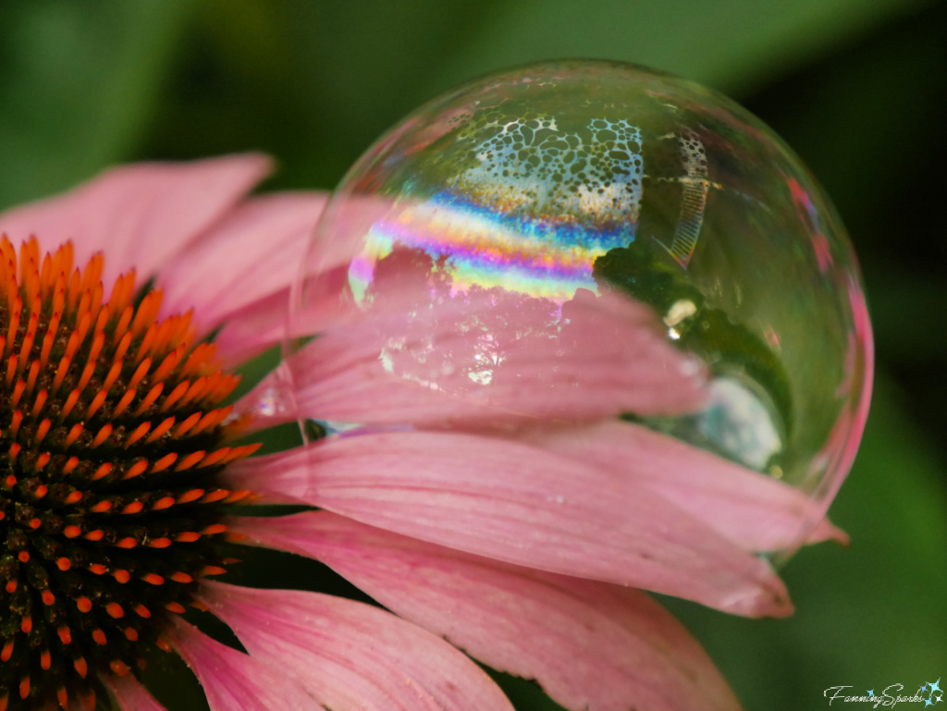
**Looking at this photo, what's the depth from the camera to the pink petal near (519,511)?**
0.092 metres

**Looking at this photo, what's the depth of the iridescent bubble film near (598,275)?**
0.088 metres

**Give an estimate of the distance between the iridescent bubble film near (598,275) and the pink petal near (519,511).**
0.018 metres

